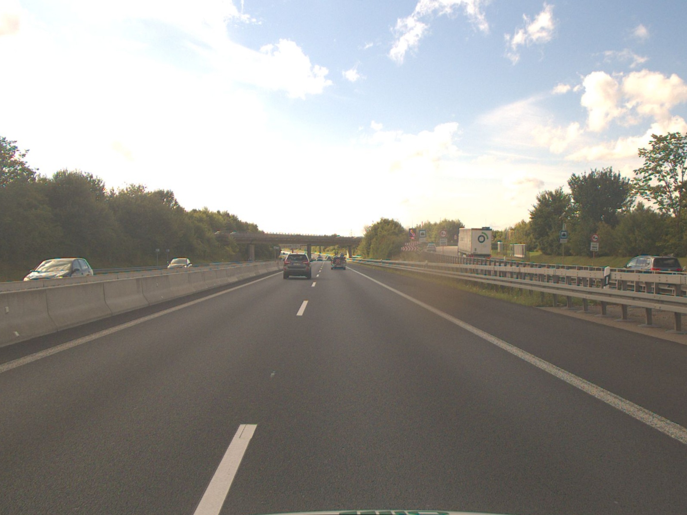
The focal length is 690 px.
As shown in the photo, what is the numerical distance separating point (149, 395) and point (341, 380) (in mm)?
2377

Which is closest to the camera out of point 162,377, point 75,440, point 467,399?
point 75,440

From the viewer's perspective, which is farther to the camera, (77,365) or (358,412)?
(77,365)

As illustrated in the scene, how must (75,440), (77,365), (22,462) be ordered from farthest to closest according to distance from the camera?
(77,365) > (75,440) > (22,462)

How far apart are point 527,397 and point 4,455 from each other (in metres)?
5.21

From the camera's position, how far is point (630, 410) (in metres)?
6.97

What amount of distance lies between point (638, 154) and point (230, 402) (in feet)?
182

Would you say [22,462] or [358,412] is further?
[358,412]

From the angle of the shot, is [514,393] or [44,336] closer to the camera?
[514,393]

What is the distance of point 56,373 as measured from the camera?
9138mm

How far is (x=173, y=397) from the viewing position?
25.4ft

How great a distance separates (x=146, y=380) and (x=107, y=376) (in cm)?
51

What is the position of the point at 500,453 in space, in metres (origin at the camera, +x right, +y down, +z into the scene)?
(1.23, 1.46, 5.41)

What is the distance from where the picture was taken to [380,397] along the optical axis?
7.73 metres

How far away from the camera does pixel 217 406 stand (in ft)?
23.2

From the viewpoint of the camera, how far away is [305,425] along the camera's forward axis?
6369mm

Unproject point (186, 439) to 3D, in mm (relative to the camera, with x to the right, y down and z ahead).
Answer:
(-1319, 1466, 5888)

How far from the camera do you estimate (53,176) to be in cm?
6977

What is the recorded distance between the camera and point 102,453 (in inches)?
215

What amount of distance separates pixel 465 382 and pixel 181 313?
11327mm

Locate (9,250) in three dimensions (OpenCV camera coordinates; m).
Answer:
(-25.63, -0.52, 53.77)

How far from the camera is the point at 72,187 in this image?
69.7 m

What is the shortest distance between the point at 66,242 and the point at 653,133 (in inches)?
2102
